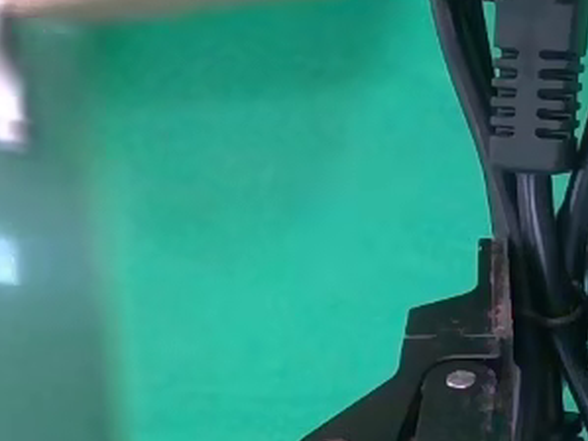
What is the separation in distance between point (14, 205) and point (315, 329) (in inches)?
7.85

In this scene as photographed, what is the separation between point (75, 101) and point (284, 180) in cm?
13.2

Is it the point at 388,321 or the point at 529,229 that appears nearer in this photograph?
the point at 529,229

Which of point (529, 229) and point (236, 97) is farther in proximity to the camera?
point (236, 97)

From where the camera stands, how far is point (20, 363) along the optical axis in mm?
496

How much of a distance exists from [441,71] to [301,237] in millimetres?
94

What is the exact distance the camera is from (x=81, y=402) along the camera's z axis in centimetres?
46.6

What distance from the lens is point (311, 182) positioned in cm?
35.9

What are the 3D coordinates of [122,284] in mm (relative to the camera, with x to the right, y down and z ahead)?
(-78, 31, 438)

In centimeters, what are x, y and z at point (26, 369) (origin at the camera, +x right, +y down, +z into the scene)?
(-13.7, 7.9, 49.4)

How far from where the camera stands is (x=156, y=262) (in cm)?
42.2

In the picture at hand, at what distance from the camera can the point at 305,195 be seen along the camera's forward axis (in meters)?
0.362

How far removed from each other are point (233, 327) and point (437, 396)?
0.930 ft

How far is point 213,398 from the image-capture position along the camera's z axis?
1.333 feet

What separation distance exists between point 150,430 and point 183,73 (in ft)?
0.559

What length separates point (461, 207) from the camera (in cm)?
31.4

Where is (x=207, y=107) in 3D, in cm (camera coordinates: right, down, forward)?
(-3.5, -4.9, 39.3)

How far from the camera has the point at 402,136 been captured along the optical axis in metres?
0.329

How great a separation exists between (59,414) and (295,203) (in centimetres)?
19.7

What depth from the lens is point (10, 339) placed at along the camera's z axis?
500 mm
